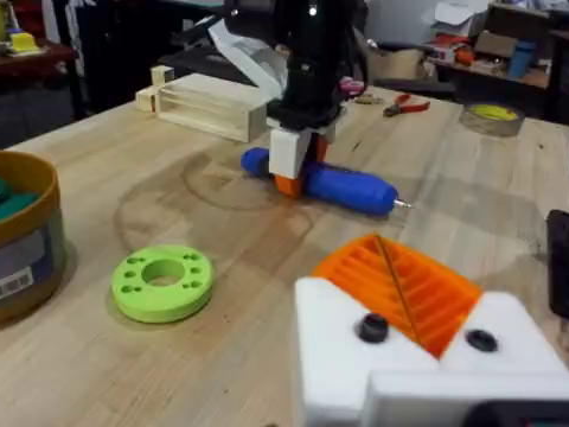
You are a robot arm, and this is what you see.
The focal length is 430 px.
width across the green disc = 8.4 cm
